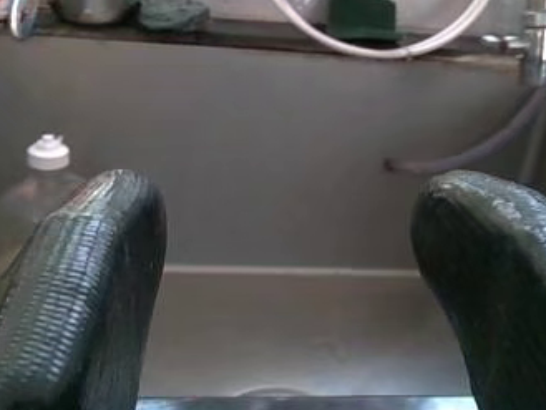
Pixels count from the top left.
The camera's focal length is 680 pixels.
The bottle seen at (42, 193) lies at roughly 47 cm from the camera.
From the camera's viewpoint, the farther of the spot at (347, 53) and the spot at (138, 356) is the spot at (347, 53).
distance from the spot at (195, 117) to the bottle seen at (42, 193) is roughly 15 cm
